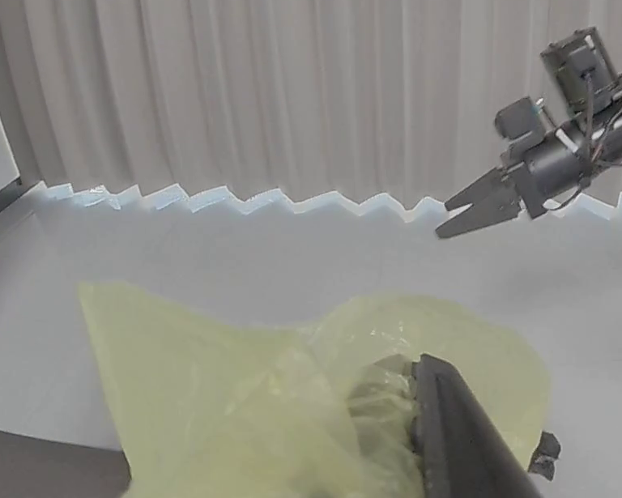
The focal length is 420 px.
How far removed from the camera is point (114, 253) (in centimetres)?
152.0

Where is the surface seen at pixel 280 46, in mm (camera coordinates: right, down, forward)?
(-115, -636, 1249)

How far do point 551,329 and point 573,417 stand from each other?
0.859 ft

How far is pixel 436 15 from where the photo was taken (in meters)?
1.088

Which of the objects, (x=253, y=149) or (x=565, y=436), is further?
(x=253, y=149)

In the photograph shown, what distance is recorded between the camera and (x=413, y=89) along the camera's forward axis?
1.259 meters

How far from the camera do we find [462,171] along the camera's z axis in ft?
4.608

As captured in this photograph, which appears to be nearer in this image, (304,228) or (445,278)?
(445,278)

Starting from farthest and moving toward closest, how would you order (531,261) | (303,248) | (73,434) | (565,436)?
(303,248), (531,261), (73,434), (565,436)

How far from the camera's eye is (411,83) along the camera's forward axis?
1.244 m

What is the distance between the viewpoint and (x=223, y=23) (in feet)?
4.120

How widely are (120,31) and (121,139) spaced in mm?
455

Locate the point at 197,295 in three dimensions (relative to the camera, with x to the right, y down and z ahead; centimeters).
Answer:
(-34.3, 14.5, 130.4)

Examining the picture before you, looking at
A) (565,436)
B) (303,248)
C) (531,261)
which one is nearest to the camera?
(565,436)

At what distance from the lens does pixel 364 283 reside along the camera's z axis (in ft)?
4.092

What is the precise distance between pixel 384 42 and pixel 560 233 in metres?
0.879

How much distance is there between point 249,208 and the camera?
5.492 feet

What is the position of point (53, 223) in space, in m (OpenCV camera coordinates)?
(-1.120, -0.064, 1.739)

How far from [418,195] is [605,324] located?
31.15 inches

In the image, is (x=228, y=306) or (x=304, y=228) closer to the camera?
(x=228, y=306)

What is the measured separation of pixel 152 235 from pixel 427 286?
101.6cm

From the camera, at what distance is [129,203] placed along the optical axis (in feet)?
5.945

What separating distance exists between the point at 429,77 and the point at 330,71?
0.333 metres
